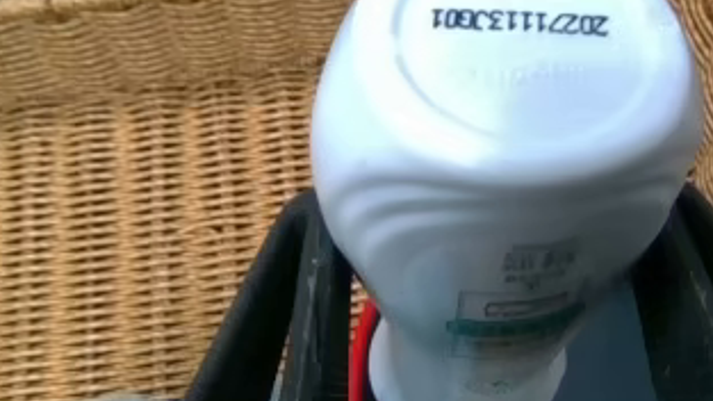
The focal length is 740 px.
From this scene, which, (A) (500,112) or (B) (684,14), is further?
(B) (684,14)

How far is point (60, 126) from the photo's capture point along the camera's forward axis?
35.3cm

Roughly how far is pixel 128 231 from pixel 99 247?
0.048 ft

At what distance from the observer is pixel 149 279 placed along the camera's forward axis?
0.321 metres

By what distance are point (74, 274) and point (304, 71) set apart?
0.135m

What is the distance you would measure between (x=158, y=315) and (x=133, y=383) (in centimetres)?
2.9

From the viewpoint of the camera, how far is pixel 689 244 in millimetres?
95

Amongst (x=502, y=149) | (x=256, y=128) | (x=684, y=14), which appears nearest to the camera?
(x=502, y=149)

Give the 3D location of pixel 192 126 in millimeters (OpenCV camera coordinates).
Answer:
(-74, -34, 346)

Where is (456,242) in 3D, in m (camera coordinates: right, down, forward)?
(0.012, 0.005, 0.084)

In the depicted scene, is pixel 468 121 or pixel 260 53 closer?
pixel 468 121

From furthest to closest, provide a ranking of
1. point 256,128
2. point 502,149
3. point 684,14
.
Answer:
point 256,128 > point 684,14 > point 502,149

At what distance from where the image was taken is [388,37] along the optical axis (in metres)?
0.085

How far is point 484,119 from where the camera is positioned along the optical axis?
0.078 metres

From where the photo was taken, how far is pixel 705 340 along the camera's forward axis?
0.276 ft

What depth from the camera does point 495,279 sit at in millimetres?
88

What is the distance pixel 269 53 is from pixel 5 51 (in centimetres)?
10.9

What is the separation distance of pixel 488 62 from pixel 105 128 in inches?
11.74

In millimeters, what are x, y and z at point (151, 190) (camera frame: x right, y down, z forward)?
(-90, -4, 338)

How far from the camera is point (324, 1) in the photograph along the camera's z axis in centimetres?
31.4

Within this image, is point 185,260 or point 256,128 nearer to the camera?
point 185,260

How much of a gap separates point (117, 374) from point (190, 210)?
0.246 feet

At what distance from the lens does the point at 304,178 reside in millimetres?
331
